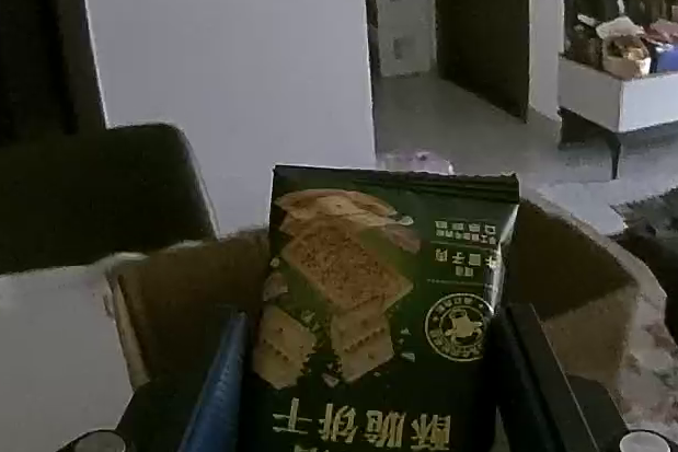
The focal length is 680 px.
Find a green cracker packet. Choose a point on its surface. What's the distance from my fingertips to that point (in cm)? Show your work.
Where the fingertips would meet: at (369, 327), depth ~ 13.1 cm
Green cracker packet: at (368, 398), depth ~ 10.9 cm
Ahead = object depth - fingertip depth = 10.9 - 13.1 = -2.2 cm
Right of the fingertips ~ 0.0 cm
Down from the fingertips ~ 0.7 cm
Straight-line distance = sqrt(ahead**2 + right**2 + down**2) = sqrt((-2.2)**2 + 0.0**2 + 0.7**2) = 2.3 cm
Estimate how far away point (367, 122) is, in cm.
155.9
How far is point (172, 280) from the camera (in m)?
0.35
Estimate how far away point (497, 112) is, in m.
3.15
